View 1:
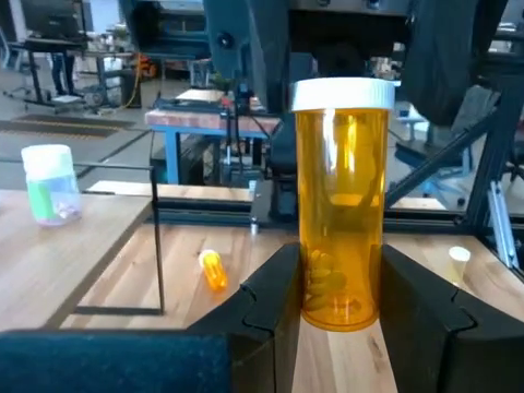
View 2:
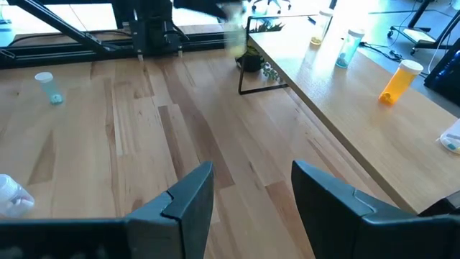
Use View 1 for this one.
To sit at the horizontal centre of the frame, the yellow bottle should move left.
